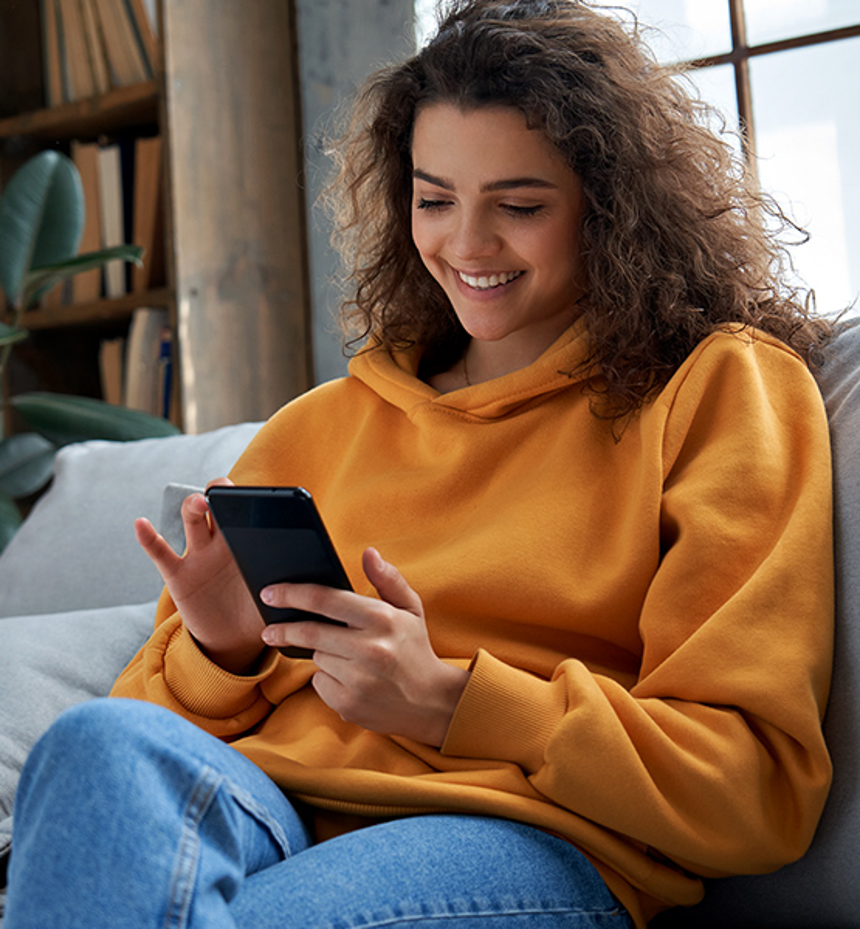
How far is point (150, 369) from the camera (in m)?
2.318
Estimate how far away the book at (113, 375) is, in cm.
244.9
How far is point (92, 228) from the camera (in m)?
2.428
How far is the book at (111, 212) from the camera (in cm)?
238.1
